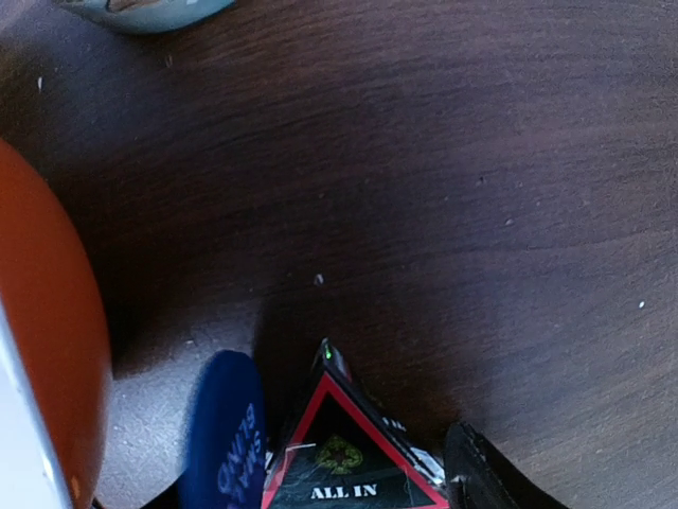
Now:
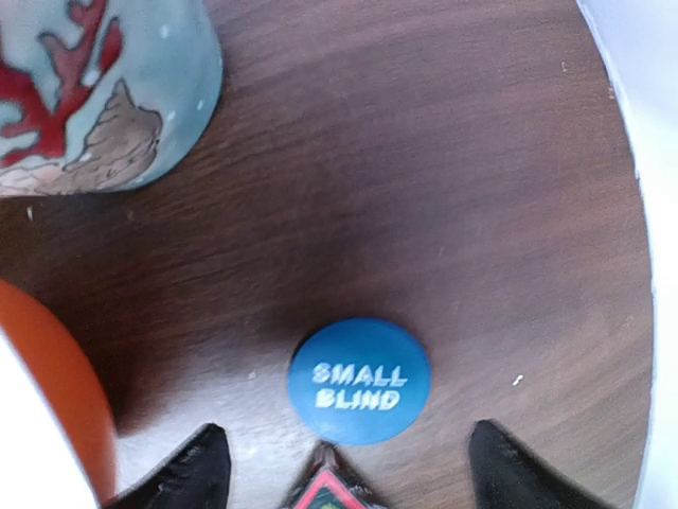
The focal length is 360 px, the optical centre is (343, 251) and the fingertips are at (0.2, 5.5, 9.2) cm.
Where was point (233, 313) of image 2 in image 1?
[303, 182]
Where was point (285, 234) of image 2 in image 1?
[382, 79]
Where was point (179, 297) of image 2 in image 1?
[225, 162]
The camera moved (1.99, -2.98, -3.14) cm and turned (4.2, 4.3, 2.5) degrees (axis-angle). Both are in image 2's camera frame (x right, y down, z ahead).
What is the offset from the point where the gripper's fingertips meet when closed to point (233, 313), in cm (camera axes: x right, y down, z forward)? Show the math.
Same point in image 1: (303, 182)
Lens distortion: small
Without the rotation = (303, 182) rotated by (-4.2, -4.3, -2.5) degrees = (274, 211)
Shift in y = 211 - 313 = -102 px
Pixels from centre = 211 - 251 = -40 px
Depth = (focal length * move down - pixels from centre * move ahead) / shift = (360 * (-2.98) - (-40) * (-3.14)) / (-102) = (-1072.8 - 125.6) / (-102) = -1198.4 / (-102) = 11.7 cm
Right of the camera: about -3.8 cm
Down from the camera: about 2.1 cm
Offset = (right, down, depth) - fingertips = (-3.8, 2.1, 11.7) - (0.2, 5.5, 9.2) = (-4.0, -3.4, 2.5) cm
Is that point where the fingertips would close? no
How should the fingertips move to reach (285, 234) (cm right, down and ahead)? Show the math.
Same point in image 1: (382, 79)
Lens distortion: large, but it has little effect on this depth
Without the rotation = (382, 79) rotated by (-4.2, -4.3, -2.5) degrees = (347, 110)
Shift in y = 110 - 234 = -124 px
Pixels from centre = 110 - 251 = -141 px
Depth = (focal length * move down - pixels from centre * move ahead) / shift = (360 * (-2.98) - (-141) * (-3.14)) / (-124) = (-1072.8 - 442.74) / (-124) = -1515.54 / (-124) = 12.2 cm
Right of the camera = (x - centre x) * depth / focal length = (285 - 343) * 12.2 / 360 = -2.0 cm
Down from the camera = (y - centre y) * depth / focal length = (234 - 251) * 12.2 / 360 = -0.6 cm
Offset = (right, down, depth) - fingertips = (-2.0, -0.6, 12.2) - (0.2, 5.5, 9.2) = (-2.2, -6.1, 3.0) cm
Is that point where the fingertips would close? no
